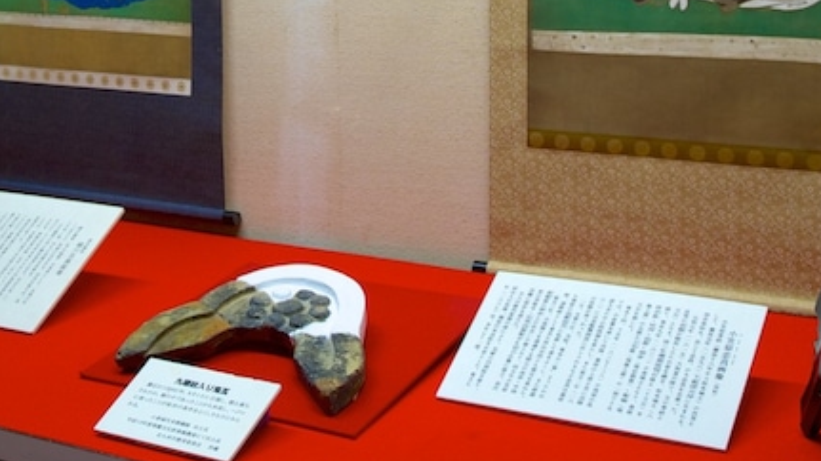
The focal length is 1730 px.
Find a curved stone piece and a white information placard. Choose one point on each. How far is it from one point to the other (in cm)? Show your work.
Curved stone piece: pixel (269, 324), depth ≈ 210.3 cm
White information placard: pixel (610, 357), depth ≈ 202.3 cm
Offset in the image plane ≈ 40.5 cm
Depth offset = 210.3 − 202.3 = 8.0 cm
Straight-line distance = √(offset in the image plane² + depth offset²) = √(40.5² + 8.0²) = 41.3 cm
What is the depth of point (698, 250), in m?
2.314
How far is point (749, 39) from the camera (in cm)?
224.2
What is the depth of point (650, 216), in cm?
233.9
